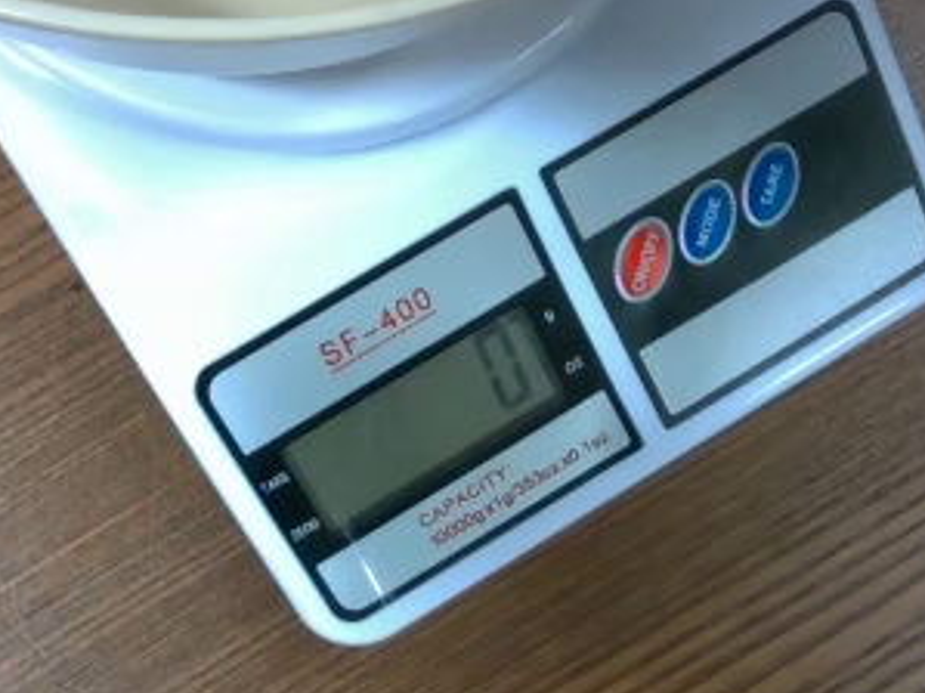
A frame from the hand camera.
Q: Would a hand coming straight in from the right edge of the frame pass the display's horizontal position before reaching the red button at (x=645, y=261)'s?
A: no
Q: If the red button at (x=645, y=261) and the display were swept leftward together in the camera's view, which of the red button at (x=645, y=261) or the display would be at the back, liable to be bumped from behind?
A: the red button
